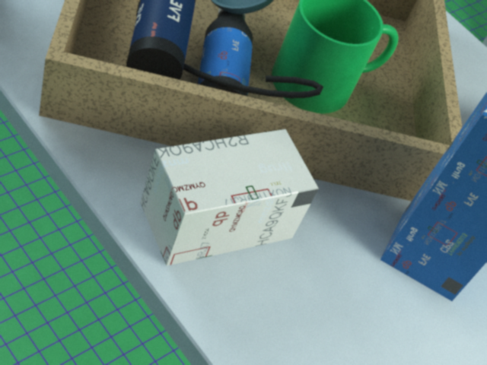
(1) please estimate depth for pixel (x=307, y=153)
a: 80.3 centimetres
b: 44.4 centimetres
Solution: a
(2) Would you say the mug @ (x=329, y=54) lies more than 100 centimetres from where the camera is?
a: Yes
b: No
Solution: b
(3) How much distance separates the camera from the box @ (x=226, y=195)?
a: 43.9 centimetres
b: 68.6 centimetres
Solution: b
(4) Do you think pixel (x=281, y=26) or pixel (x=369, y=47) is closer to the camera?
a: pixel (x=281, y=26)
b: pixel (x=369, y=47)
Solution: b
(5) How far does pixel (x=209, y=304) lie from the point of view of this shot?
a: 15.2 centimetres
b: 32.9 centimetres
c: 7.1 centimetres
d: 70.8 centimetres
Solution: d
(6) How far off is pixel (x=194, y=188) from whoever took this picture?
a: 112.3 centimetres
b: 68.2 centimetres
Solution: b
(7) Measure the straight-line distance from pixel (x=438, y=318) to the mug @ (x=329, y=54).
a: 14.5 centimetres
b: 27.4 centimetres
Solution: b
